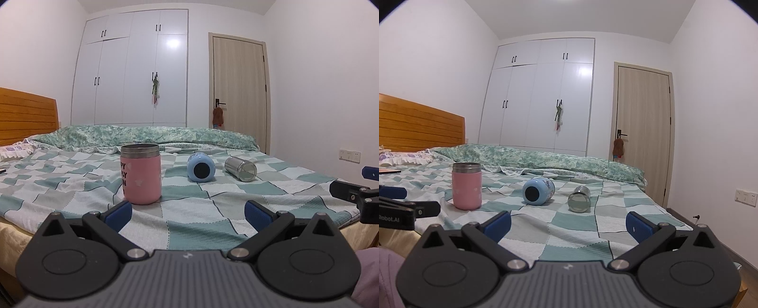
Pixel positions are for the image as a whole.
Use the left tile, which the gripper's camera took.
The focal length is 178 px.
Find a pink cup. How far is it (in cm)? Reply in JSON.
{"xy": [141, 174], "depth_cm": 31.4}
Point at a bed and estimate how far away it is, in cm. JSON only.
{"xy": [189, 227], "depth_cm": 21.8}
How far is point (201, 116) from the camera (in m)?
2.268
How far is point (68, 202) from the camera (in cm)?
27.8
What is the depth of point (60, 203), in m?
0.270
